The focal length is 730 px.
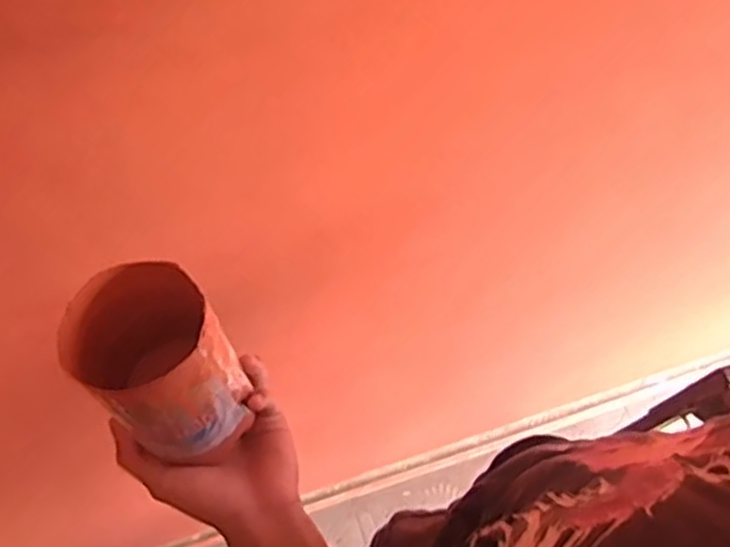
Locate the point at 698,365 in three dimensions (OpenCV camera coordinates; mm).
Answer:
(919, 253, 1951)

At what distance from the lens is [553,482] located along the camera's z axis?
0.404 m

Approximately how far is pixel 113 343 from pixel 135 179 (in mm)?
275

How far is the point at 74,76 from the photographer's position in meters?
0.514

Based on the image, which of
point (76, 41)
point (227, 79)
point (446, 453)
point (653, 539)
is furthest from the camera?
point (446, 453)

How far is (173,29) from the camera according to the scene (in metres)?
0.508

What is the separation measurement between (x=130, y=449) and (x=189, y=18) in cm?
29.4

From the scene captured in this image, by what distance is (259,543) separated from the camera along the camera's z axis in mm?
491

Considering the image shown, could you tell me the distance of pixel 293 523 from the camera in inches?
19.76

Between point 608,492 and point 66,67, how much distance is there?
431 mm

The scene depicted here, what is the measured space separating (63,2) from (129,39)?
0.187 feet

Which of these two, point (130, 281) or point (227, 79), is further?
point (227, 79)

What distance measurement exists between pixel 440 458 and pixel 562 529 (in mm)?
1611

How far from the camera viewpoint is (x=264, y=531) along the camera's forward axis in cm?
49.2

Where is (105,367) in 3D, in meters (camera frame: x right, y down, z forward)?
(-0.145, 0.052, 0.415)

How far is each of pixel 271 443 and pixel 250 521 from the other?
5.4 centimetres

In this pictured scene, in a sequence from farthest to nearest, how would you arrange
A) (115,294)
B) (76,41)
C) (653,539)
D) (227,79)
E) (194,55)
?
1. (227,79)
2. (194,55)
3. (76,41)
4. (115,294)
5. (653,539)

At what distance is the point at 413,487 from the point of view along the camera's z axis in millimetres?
1817

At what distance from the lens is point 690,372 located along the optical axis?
6.411 ft

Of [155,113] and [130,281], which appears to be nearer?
[130,281]

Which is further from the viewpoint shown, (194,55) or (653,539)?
(194,55)

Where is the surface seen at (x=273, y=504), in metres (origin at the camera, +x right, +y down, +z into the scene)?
(-0.063, 0.159, 0.502)

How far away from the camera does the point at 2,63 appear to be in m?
0.476
